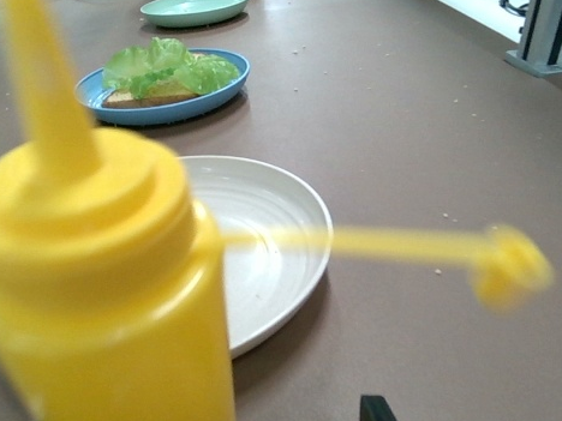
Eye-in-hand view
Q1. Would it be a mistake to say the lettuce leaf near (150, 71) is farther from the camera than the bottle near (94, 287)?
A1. No

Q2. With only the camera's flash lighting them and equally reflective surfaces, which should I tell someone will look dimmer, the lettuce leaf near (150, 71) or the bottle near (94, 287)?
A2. The lettuce leaf

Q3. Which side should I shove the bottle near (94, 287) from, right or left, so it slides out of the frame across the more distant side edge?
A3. Left

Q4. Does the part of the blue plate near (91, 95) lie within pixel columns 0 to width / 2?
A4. Yes

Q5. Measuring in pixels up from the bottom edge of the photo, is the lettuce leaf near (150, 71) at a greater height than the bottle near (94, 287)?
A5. Yes

